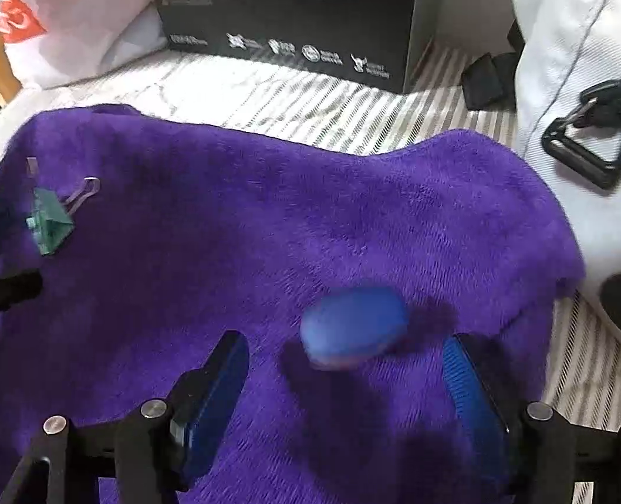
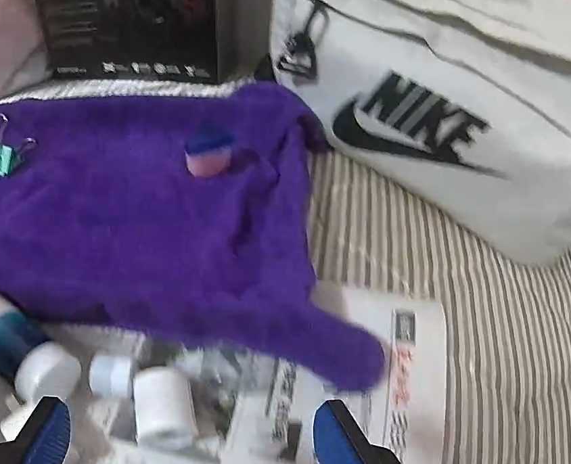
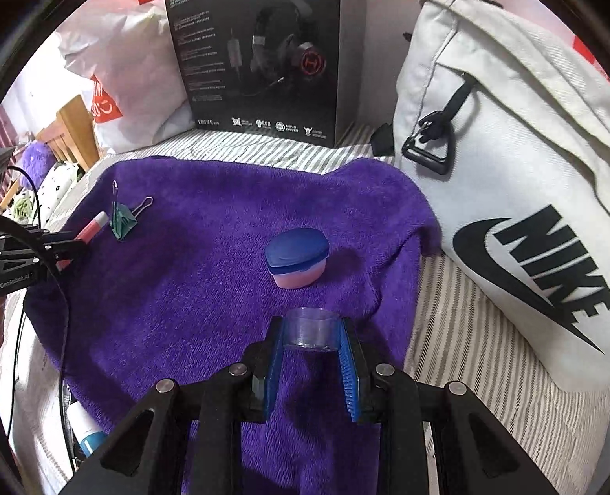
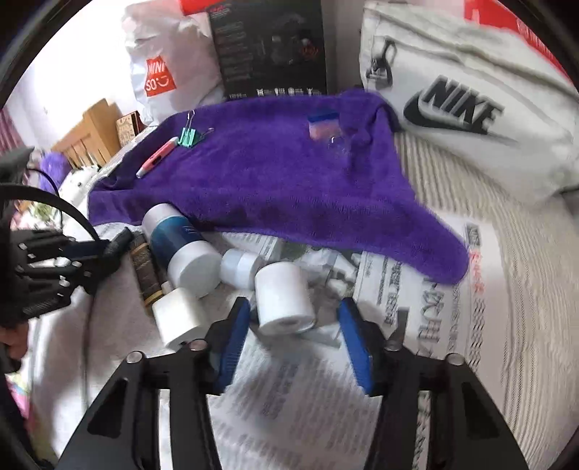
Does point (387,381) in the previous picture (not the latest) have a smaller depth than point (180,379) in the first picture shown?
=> yes
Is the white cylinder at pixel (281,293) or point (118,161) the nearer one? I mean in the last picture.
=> the white cylinder at pixel (281,293)
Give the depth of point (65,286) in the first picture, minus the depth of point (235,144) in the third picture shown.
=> -10.7 cm
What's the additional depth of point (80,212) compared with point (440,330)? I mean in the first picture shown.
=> 5.3 cm
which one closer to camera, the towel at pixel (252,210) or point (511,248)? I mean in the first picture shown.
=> point (511,248)
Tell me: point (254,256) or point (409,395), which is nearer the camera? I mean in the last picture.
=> point (409,395)
